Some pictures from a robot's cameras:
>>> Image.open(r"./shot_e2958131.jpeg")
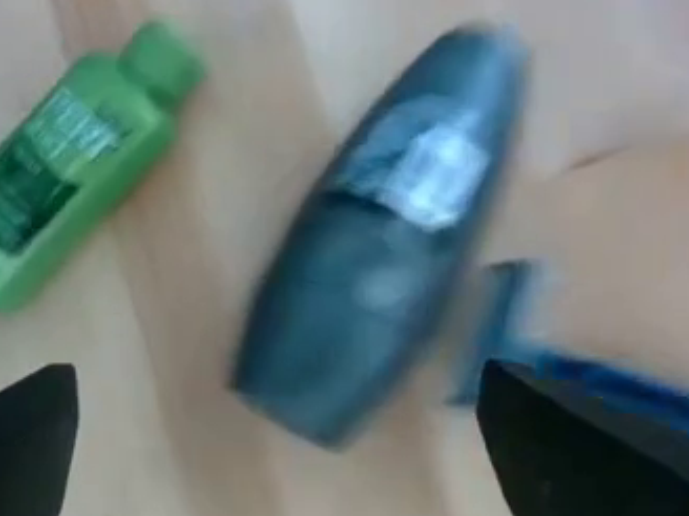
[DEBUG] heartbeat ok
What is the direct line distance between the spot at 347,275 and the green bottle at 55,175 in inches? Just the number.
3.6

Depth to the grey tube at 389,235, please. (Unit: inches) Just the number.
6.2

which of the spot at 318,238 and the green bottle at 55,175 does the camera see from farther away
green bottle at 55,175

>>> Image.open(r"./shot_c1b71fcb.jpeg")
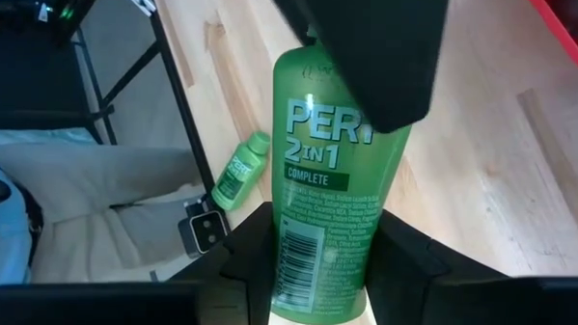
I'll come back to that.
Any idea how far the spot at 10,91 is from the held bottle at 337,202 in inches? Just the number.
97.2

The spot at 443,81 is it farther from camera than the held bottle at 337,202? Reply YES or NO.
YES

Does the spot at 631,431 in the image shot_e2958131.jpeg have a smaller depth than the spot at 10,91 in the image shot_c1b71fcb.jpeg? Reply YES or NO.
YES

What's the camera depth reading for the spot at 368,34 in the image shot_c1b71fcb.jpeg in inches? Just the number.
2.2

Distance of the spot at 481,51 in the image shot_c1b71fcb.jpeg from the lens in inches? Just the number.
9.1

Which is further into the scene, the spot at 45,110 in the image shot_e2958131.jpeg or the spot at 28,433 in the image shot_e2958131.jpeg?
spot at 45,110 in the image shot_e2958131.jpeg

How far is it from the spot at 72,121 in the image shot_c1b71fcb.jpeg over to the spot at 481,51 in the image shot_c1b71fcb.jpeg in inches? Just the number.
93.6

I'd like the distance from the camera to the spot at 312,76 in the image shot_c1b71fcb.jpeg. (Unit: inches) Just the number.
2.7

